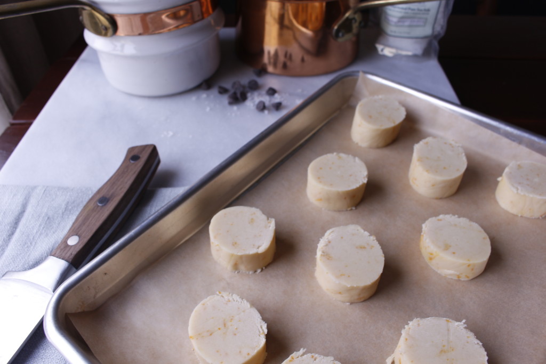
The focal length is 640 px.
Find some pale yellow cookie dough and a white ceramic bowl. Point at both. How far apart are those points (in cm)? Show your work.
Pale yellow cookie dough: at (348, 264), depth: about 45.5 cm
White ceramic bowl: at (160, 57), depth: about 59.1 cm
Offset in the image plane: about 23.3 cm
Depth offset = 59.1 - 45.5 = 13.6 cm
Total distance = sqrt(offset in the image plane^2 + depth offset^2) = sqrt(23.3^2 + 13.6^2) = 27.0 cm
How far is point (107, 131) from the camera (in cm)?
60.1
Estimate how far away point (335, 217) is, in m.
0.505
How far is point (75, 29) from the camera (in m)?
0.809
